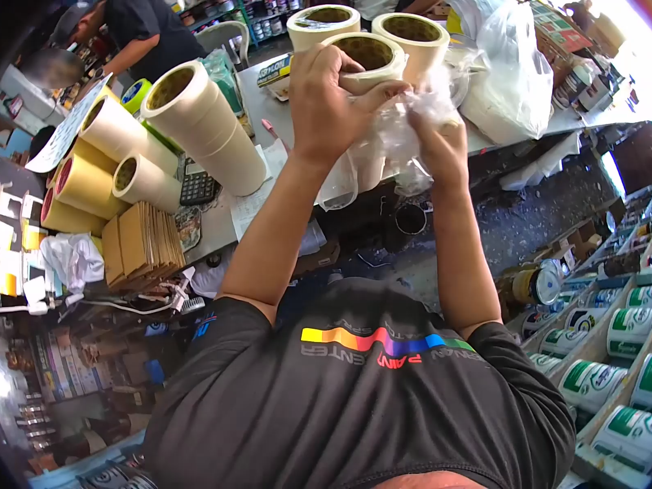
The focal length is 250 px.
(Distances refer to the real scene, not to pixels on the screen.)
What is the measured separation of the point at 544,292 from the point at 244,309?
43.74 inches

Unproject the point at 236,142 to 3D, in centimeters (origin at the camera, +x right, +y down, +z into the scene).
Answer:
(-15.7, -17.7, 38.9)

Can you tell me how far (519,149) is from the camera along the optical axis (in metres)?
0.713

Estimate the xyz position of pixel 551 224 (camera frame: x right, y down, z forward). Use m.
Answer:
(1.694, -0.179, 1.307)

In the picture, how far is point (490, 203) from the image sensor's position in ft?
4.606

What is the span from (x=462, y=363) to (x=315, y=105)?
291 mm

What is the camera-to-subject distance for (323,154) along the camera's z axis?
24.2 centimetres

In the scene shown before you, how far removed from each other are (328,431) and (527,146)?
3.531 ft

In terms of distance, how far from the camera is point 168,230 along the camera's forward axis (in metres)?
0.484

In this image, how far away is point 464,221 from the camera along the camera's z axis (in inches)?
10.54

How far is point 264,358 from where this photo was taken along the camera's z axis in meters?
0.210

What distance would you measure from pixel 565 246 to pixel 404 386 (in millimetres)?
1618

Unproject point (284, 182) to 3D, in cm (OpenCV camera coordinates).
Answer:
(-4.6, -6.7, 26.6)

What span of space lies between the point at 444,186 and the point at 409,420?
23.9cm

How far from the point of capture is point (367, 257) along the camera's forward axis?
4.696ft

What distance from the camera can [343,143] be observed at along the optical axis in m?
0.234

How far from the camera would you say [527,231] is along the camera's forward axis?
1.385 metres
